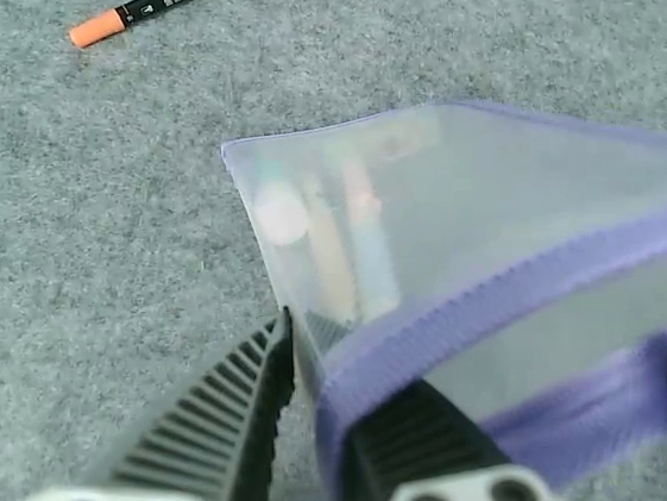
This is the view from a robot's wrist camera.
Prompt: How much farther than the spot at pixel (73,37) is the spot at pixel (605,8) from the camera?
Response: My estimate is 6.3 cm.

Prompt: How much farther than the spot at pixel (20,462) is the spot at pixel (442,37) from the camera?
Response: My estimate is 6.1 cm.

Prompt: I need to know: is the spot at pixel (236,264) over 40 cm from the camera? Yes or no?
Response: No

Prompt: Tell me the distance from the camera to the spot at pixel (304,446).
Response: It's about 27.0 cm away.

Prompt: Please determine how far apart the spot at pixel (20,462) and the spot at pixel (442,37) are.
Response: 30.6 cm

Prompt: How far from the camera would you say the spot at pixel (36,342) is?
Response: 25.4 cm.

